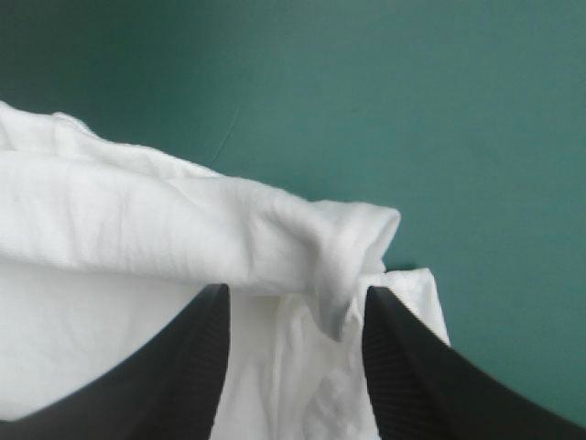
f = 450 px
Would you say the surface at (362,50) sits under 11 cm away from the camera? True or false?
false
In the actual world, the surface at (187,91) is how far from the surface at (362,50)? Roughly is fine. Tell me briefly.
Close to 8 cm.
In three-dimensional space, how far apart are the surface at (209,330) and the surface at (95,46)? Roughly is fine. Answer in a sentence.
I get 16 cm.
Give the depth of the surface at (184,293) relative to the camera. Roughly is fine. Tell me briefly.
Approximately 20 cm.
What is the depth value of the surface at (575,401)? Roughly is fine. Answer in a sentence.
I'd estimate 21 cm.
